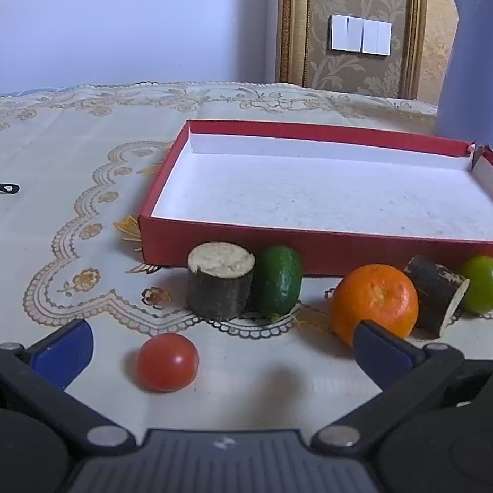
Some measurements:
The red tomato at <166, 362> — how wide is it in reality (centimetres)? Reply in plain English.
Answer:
About 2.8 cm across.
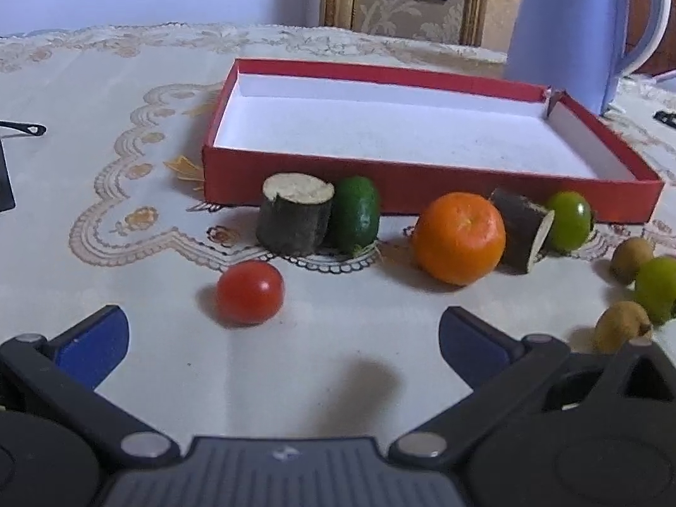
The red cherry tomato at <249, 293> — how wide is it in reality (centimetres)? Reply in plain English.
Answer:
About 2.7 cm across.
